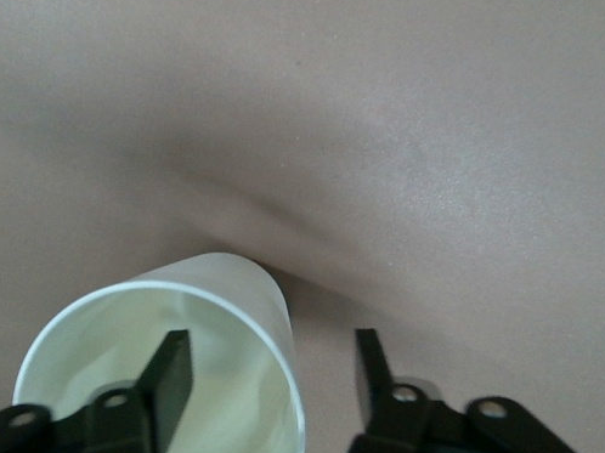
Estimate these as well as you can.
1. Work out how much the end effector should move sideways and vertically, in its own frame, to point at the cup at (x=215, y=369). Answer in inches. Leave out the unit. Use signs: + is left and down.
1.0, 0.9
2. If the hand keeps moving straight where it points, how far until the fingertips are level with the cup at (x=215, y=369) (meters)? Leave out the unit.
0.026
